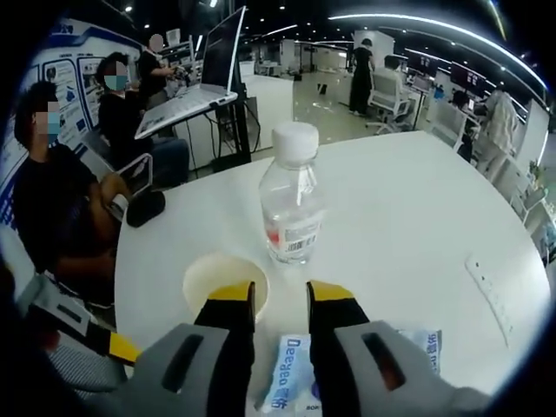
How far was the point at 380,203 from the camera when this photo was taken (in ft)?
1.00

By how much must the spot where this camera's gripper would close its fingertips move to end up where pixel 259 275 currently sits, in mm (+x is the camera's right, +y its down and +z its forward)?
(-29, 3, 14)

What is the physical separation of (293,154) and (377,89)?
2.78m

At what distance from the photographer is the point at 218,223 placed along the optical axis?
281mm

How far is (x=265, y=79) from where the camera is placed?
5.407ft

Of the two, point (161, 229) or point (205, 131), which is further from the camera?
point (205, 131)

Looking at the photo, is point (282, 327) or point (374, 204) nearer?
point (282, 327)

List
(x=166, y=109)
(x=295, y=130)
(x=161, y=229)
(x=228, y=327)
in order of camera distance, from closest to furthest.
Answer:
1. (x=228, y=327)
2. (x=295, y=130)
3. (x=161, y=229)
4. (x=166, y=109)

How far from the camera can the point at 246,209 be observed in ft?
0.99

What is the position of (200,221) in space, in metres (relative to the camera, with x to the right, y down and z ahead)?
(-0.134, 0.028, 0.284)

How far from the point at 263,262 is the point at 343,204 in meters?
0.17

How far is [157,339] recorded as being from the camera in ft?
0.47

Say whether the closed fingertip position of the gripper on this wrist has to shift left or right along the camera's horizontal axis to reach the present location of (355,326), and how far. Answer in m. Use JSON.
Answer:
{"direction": "right", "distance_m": 0.021}

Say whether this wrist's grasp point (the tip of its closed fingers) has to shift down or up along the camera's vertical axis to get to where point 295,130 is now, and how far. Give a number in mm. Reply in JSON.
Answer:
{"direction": "up", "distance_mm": 104}

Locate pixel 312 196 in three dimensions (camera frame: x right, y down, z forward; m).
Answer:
(0.024, -0.006, 0.142)

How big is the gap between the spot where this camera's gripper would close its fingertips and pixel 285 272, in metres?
0.10

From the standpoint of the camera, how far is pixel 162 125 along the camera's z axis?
31.2 centimetres

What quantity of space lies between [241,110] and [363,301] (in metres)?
0.64

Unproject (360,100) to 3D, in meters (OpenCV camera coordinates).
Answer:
(1.396, -1.830, 2.617)

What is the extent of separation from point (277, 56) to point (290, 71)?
61.9 cm

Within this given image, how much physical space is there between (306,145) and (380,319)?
0.697 ft

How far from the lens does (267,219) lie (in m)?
0.16

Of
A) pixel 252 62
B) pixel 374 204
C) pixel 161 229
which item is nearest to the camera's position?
pixel 161 229

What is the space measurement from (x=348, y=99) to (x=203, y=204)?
3.96m

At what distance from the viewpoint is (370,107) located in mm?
2500

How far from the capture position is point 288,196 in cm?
13.8

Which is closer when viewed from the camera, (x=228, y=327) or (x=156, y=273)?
(x=228, y=327)
